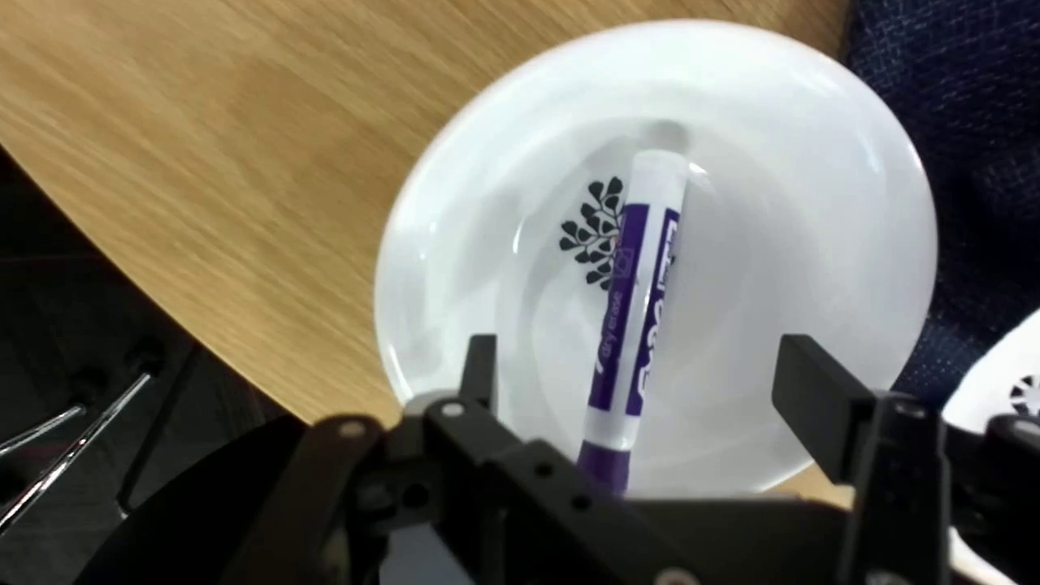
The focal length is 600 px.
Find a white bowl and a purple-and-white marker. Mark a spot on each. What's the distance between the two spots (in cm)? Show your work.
White bowl: at (861, 212), depth: about 16.6 cm
Purple-and-white marker: at (633, 320), depth: about 16.4 cm
Gap across the image: about 7.0 cm
Depth gap = 16.6 - 16.4 = 0.2 cm
Total distance = sqrt(gap across the image^2 + depth gap^2) = sqrt(7.0^2 + 0.2^2) = 7.0 cm
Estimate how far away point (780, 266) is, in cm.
19.0
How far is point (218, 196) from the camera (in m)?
0.202
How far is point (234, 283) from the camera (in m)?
0.217
